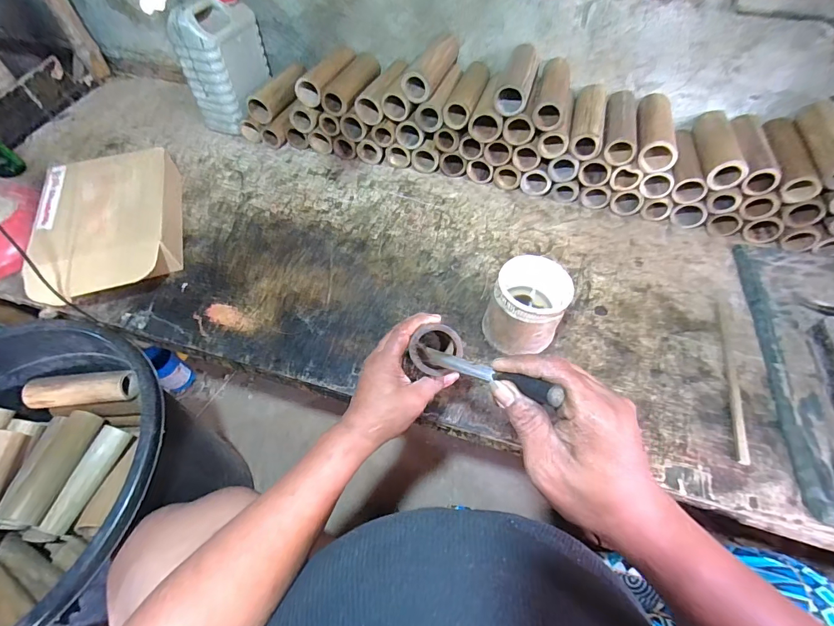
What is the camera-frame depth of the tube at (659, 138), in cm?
72.7
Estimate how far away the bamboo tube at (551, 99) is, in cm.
72.8
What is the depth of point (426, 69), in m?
0.731
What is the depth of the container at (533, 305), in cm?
56.2
